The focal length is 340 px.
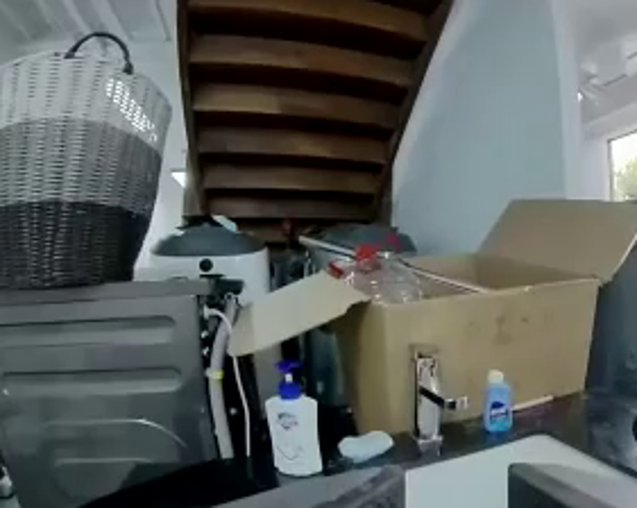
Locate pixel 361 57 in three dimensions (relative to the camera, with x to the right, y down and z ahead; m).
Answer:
(0.171, -1.070, 1.805)

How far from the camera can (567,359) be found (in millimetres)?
595

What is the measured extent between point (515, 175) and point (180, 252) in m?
1.358

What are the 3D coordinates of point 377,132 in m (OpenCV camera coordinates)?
(0.340, -0.780, 2.172)

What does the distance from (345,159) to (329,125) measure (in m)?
0.242

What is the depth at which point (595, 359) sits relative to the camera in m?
0.924

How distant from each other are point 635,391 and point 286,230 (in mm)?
2326

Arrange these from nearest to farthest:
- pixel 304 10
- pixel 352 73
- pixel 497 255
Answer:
pixel 497 255 < pixel 304 10 < pixel 352 73

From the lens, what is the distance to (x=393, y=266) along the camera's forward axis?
37.87 inches

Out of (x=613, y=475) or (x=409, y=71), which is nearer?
(x=613, y=475)

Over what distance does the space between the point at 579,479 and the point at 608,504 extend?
0.055 feet

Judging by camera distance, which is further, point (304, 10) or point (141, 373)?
point (304, 10)

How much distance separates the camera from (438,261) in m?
1.100

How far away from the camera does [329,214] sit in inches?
103.24

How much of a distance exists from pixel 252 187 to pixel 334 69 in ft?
3.045

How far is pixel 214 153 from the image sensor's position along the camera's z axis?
217.6cm

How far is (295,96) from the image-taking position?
6.521 ft

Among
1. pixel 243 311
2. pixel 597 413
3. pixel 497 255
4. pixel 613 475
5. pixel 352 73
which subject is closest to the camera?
pixel 613 475

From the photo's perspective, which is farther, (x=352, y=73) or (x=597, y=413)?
(x=352, y=73)

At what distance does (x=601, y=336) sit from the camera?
2.990 ft

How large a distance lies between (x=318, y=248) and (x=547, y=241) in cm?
75.6

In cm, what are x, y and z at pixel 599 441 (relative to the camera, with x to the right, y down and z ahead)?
(45.2, 32.0, 38.8)

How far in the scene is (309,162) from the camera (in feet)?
7.666
